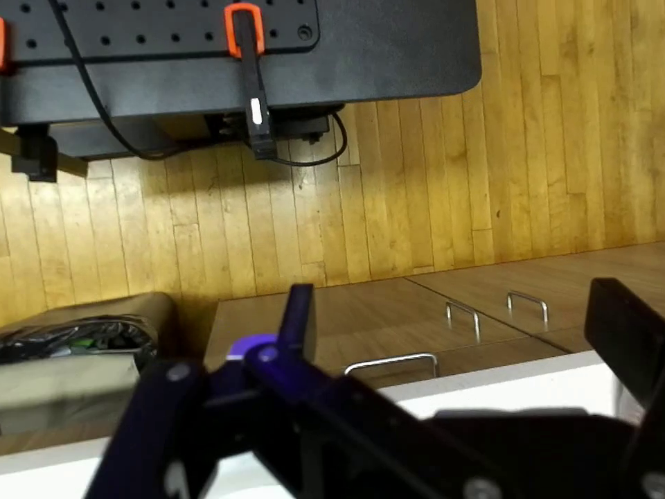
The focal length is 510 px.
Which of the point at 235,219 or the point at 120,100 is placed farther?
the point at 235,219

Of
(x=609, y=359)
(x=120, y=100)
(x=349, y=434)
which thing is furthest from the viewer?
(x=120, y=100)

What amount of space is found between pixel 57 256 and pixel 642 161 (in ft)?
4.774

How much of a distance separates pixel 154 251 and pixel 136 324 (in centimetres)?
43.9

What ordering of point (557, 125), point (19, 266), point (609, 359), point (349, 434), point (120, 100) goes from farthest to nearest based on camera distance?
point (557, 125) → point (19, 266) → point (120, 100) → point (609, 359) → point (349, 434)

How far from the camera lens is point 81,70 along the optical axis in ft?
1.155

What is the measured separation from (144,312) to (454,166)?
783mm

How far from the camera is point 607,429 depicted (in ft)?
0.294

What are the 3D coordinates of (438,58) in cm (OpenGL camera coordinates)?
(8.8, 15.8, -41.6)

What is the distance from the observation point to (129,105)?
374mm

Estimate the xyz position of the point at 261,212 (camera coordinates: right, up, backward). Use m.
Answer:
(-0.161, 0.085, -1.166)

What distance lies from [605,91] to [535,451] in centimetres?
145.9

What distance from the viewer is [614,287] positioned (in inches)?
5.61

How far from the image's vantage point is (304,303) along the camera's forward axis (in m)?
0.142

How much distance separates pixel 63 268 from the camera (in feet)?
3.622

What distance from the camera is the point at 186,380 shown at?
0.106 metres

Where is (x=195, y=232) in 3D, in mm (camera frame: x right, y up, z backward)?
(-303, 38, -1144)

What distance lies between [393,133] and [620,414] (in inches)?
34.16

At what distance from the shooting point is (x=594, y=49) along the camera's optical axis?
1.285 metres

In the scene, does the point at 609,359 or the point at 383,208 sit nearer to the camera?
the point at 609,359

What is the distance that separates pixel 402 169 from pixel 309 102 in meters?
0.841

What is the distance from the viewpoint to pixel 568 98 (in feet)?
4.202

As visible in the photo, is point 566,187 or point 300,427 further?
point 566,187
